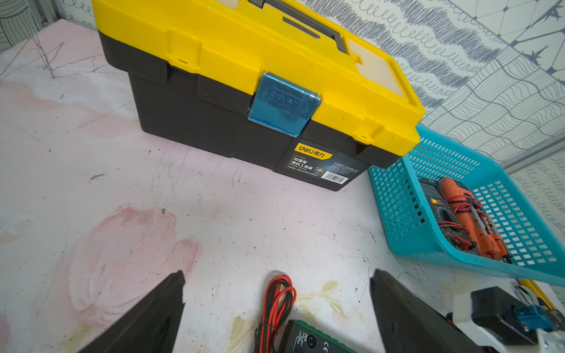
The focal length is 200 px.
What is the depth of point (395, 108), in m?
0.221
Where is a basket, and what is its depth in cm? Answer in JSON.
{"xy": [440, 158], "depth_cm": 45.2}
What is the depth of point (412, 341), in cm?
7.1
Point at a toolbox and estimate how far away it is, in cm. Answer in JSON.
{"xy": [257, 83], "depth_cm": 19.7}
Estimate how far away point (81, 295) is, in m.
0.177
